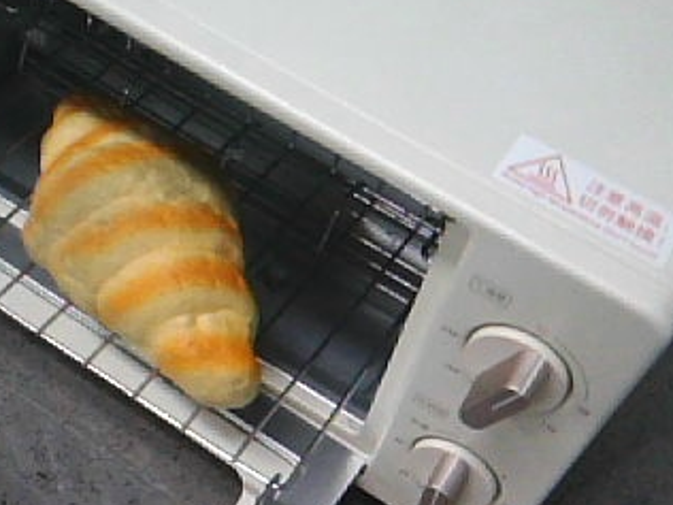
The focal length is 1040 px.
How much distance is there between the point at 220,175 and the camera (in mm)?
415

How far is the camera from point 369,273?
499mm

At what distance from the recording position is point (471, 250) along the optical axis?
31.0 cm

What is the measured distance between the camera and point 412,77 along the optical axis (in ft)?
1.095

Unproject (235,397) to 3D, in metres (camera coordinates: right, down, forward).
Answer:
(-0.037, 0.053, 0.380)

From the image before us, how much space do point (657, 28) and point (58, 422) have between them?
291mm

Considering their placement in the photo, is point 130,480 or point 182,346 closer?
point 182,346

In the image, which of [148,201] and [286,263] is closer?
[148,201]

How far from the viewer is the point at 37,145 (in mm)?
503

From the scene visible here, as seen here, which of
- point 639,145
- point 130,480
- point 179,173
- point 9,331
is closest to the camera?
point 639,145

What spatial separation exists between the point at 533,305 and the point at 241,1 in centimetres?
13.5

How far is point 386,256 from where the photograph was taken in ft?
1.664

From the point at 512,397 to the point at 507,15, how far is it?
13.3 cm

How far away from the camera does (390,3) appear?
0.356 meters

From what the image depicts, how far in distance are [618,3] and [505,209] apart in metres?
0.119

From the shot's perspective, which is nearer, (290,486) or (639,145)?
(639,145)

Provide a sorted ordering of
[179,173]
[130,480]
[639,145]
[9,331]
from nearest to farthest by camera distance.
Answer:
[639,145] → [179,173] → [130,480] → [9,331]

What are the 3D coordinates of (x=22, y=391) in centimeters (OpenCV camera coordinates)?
(-14.0, 6.2, 46.0)

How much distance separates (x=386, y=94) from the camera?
327 mm

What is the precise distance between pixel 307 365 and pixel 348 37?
161mm

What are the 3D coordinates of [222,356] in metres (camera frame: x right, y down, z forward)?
(-0.041, 0.038, 0.376)

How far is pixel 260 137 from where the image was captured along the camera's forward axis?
53.9 centimetres

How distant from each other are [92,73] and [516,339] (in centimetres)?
30.4
